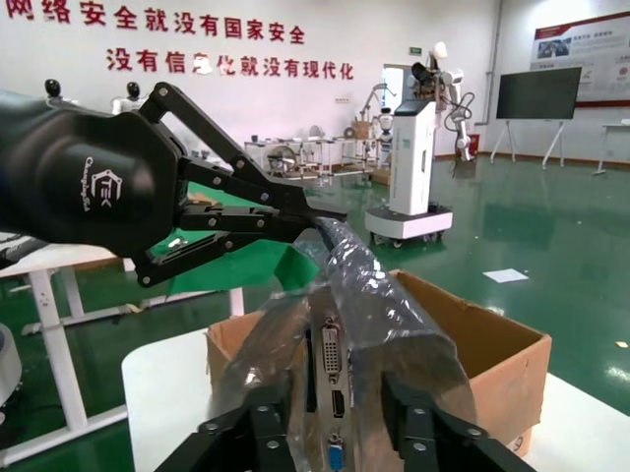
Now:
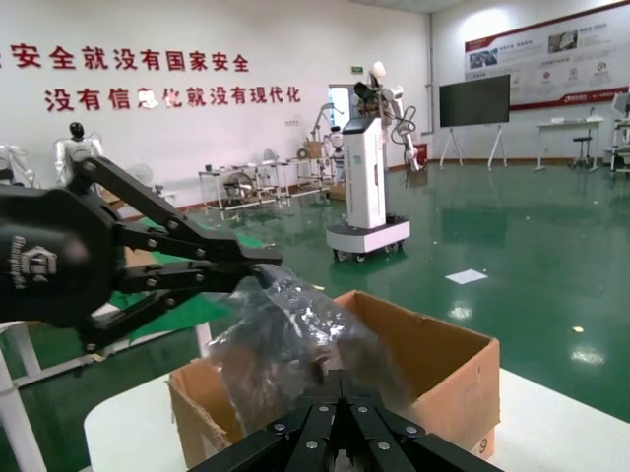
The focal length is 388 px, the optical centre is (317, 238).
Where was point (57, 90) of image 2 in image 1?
[118, 49]
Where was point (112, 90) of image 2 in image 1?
[170, 53]
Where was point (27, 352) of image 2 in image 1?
[73, 295]
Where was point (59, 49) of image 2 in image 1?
[123, 9]
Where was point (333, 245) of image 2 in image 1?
[370, 228]
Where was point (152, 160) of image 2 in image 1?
hidden
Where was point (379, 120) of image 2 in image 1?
[434, 104]
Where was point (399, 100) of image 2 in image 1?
[457, 85]
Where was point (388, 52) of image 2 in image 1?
[450, 35]
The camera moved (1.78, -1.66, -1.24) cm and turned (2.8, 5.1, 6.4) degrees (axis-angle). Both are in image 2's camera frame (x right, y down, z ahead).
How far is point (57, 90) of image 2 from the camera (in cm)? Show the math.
Match in image 1: (118, 49)
Lens distortion: small
Corrected for the turn = (118, 49) rotated by (-2.8, -5.1, -6.4) degrees = (57, 88)
Shift in y = 88 − 90 = -2 px, too small to triangulate
Depth by eye ≈ 518.5 cm
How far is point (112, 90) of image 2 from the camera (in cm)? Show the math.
Match in image 1: (170, 53)
Lens distortion: small
Corrected for the turn = (170, 53) rotated by (-2.8, -5.1, -6.4) degrees = (113, 88)
Shift in y = 88 − 90 = -2 px, too small to triangulate
Depth by eye ≈ 550.6 cm
